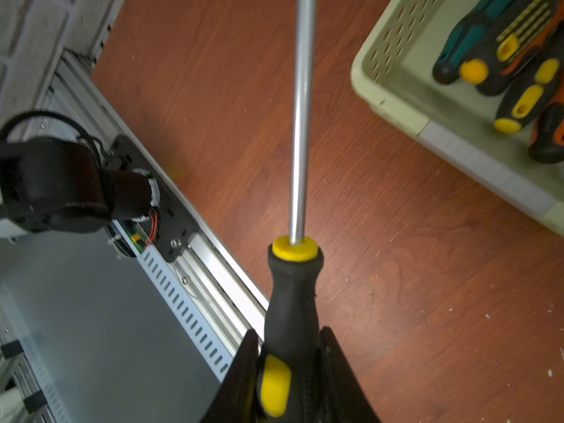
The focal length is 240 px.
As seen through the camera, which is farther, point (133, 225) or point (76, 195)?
point (133, 225)

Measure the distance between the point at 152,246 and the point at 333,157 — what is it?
0.276 meters

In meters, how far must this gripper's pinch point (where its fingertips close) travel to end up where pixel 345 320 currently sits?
0.180

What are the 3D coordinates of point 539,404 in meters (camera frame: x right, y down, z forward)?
(0.222, 0.155, 0.194)

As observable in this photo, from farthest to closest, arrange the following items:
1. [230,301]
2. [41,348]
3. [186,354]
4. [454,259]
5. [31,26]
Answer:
[41,348] → [31,26] → [186,354] → [230,301] → [454,259]

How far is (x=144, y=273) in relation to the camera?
36.0 centimetres

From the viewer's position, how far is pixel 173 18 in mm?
325

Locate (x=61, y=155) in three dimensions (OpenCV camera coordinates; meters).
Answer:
(-0.187, -0.045, 0.212)

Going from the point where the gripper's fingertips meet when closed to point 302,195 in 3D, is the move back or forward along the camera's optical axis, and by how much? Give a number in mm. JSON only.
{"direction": "back", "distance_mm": 22}

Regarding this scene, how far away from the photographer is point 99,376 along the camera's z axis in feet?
1.345

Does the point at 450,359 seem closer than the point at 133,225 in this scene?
Yes

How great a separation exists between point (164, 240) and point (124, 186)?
83 millimetres

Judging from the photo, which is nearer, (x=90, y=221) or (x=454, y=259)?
(x=454, y=259)

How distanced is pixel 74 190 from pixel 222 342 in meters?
0.227

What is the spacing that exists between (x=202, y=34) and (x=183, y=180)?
0.177 metres

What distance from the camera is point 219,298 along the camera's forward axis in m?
0.313

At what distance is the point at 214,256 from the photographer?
315 millimetres

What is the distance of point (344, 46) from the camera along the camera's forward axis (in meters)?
0.241

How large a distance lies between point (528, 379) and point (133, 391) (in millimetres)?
496

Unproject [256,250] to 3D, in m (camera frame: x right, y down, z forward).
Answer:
(-0.031, 0.044, 0.293)

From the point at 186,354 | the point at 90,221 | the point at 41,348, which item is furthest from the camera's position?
the point at 41,348

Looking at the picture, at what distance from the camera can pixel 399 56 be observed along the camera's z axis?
0.210 meters

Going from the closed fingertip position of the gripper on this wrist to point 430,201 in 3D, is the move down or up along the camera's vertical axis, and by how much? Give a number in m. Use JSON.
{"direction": "up", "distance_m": 0.058}

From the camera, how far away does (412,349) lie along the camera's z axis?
0.753 feet

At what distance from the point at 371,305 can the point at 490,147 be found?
174mm

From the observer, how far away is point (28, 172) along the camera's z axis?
20.4 cm

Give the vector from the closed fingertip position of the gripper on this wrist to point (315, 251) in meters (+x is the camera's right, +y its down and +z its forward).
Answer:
(0.005, -0.038, -0.021)
